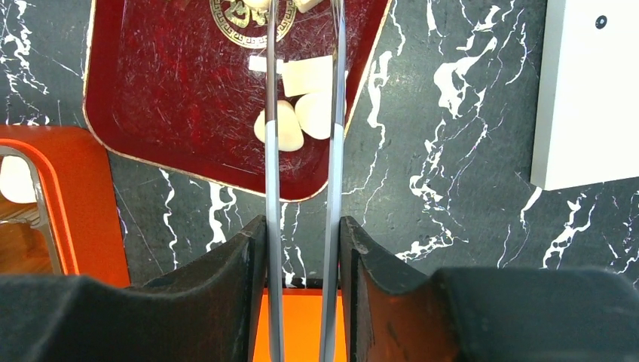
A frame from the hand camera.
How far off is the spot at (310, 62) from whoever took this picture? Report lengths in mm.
205 mm.
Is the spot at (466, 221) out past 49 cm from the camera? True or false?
False.
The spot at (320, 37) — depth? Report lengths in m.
0.217 m.
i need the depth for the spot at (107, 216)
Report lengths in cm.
23.7 cm.
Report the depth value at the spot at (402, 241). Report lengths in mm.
269 mm.
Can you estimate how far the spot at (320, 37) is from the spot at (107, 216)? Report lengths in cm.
19.9 cm.
